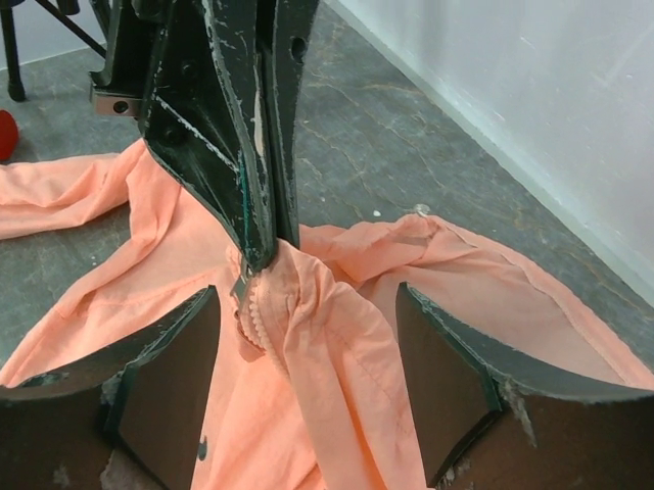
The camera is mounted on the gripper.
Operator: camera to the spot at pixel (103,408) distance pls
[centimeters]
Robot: Somewhere near 6.6 cm.
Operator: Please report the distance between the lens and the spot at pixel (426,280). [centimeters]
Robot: 37.5 cm.
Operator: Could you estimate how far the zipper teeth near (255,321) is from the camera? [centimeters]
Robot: The depth is 17.4 cm.
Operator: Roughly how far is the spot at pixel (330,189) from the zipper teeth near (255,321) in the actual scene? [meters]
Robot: 0.290 m or so.
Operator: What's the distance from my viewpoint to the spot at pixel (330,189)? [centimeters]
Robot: Somewhere near 45.0 cm.
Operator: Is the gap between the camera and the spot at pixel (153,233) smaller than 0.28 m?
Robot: No.
